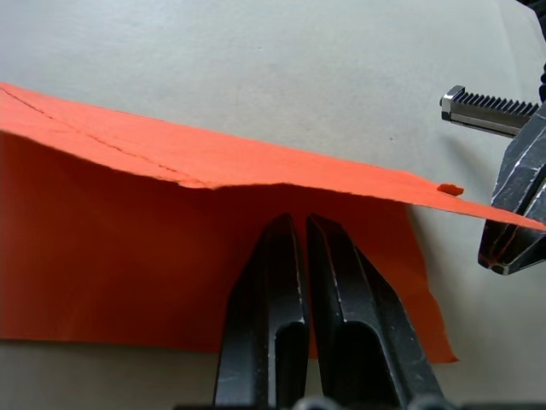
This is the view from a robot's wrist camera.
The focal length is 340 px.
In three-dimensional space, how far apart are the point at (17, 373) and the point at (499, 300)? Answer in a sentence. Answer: The actual distance between the point at (17, 373) and the point at (499, 300) is close to 0.159m.
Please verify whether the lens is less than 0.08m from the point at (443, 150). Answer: no
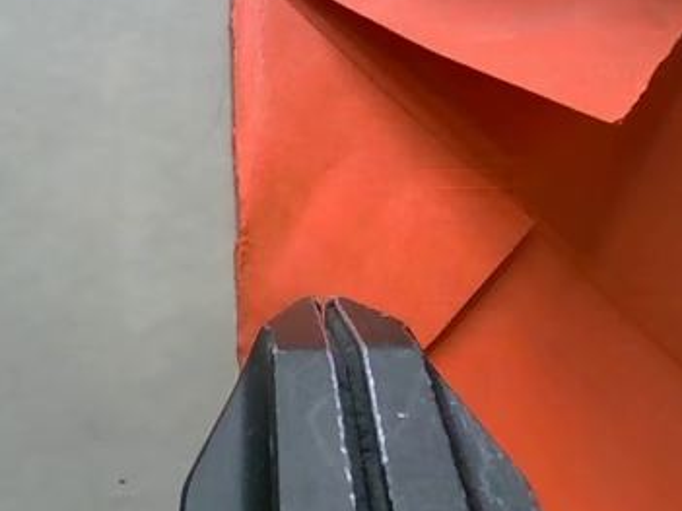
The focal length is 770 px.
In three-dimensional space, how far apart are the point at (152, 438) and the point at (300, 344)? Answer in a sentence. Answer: The actual distance between the point at (152, 438) and the point at (300, 344) is close to 0.027m.
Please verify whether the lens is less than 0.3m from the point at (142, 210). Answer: yes
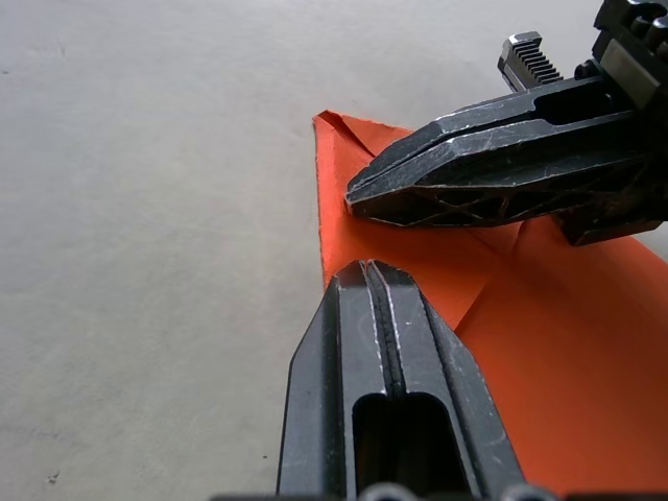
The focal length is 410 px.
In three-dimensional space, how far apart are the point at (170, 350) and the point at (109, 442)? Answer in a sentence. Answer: The actual distance between the point at (170, 350) and the point at (109, 442) is close to 0.020m.
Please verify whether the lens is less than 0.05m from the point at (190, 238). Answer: no
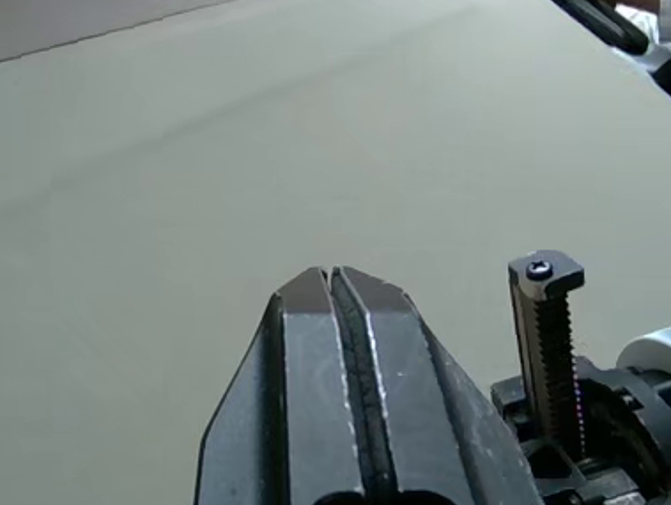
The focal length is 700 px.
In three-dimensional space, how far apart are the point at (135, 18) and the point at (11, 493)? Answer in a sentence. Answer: The actual distance between the point at (135, 18) and the point at (11, 493) is close to 0.263m.
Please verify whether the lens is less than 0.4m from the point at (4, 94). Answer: yes
